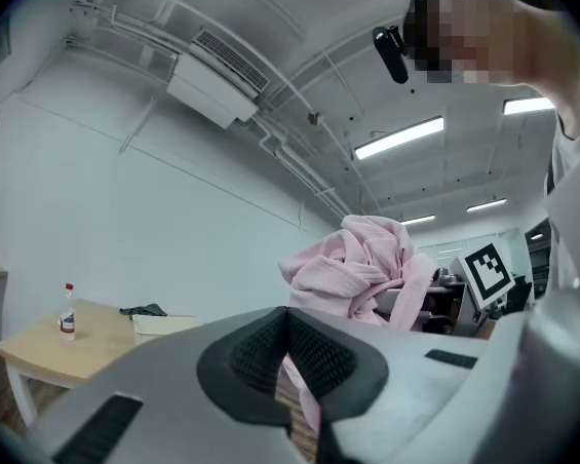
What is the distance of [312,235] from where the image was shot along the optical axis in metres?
3.16

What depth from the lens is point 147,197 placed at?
3.717 ft

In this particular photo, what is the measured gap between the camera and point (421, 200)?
152.98 inches

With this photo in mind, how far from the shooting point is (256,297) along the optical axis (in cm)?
189.8

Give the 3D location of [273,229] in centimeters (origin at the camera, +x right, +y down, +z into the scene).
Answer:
(-25.0, -3.9, 234.5)

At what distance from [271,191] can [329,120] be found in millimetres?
1639

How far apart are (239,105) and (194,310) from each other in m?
2.25

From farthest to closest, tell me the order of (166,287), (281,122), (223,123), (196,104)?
1. (281,122)
2. (223,123)
3. (196,104)
4. (166,287)

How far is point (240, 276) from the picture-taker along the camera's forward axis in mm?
1791

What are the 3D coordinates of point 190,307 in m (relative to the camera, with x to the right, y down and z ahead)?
(-0.977, 0.745, 1.284)

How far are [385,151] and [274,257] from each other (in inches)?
128.14

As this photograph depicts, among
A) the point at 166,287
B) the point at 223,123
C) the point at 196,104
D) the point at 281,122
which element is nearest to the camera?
the point at 166,287

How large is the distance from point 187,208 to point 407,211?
6095 millimetres

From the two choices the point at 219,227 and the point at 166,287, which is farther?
the point at 219,227

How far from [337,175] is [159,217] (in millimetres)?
3840

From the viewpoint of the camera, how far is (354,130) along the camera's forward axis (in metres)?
2.48

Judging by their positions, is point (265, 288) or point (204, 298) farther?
point (265, 288)

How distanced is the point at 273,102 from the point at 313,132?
100.6 centimetres

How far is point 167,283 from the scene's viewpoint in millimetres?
1176

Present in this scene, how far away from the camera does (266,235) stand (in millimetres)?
2217

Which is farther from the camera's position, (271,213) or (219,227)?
(271,213)

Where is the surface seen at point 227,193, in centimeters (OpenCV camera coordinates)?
(-78.4, -48.3, 183.2)

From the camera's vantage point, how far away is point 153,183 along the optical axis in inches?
46.62
